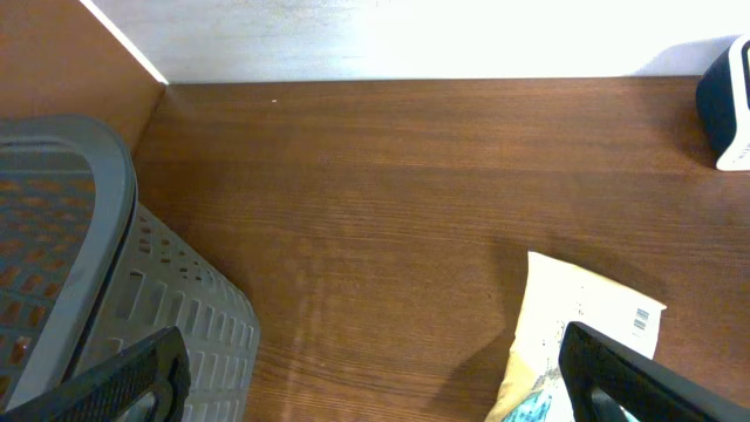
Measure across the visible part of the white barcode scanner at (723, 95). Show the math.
True span ≈ 12.9 cm
Edge pixels: (723, 54), (723, 169)
Apparent span = 169 - 54 = 115 px
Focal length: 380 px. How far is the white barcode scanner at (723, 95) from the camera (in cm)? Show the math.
Distance = focal length · true span / apparent span = 380 · 12.9 / 115 = 42.6 cm
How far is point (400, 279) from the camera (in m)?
0.44
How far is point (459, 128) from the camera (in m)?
0.51
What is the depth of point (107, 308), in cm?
19.1
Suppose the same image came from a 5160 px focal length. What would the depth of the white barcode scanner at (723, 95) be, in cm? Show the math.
Distance = focal length · true span / apparent span = 5160 · 12.9 / 115 = 578.8 cm
